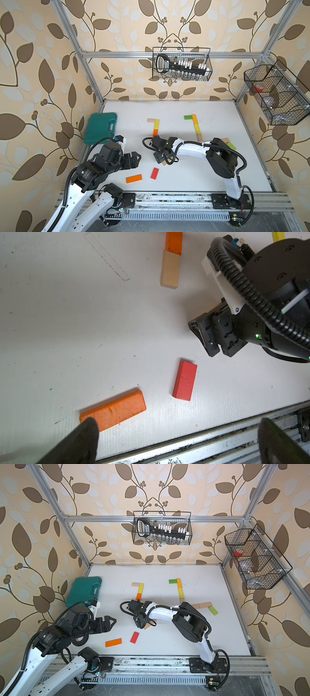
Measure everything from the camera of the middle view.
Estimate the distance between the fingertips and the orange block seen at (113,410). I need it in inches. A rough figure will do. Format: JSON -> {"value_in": 8}
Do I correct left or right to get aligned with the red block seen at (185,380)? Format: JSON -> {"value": "right"}
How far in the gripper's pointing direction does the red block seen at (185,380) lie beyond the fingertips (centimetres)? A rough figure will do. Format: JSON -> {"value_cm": 17}
